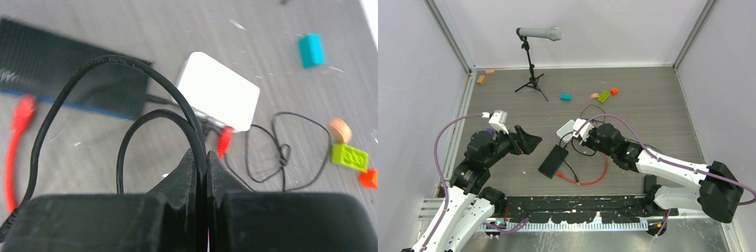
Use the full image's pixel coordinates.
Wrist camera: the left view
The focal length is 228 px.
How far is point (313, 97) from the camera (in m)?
0.387
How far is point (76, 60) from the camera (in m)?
0.226
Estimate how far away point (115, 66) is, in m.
0.239
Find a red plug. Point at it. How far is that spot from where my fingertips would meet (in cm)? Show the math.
Where the fingertips would meet: pixel (202, 156), depth ≈ 14.9 cm
Red plug: pixel (23, 112), depth ≈ 21.0 cm
Forward = object depth - fingertip depth = 21.0 - 14.9 = 6.1 cm
Right of the fingertips ≈ -16.8 cm
Down from the fingertips ≈ -3.3 cm
Straight-line distance = sqrt(forward^2 + right^2 + down^2) = sqrt(6.1^2 + (-16.8)^2 + (-3.3)^2) = 18.2 cm
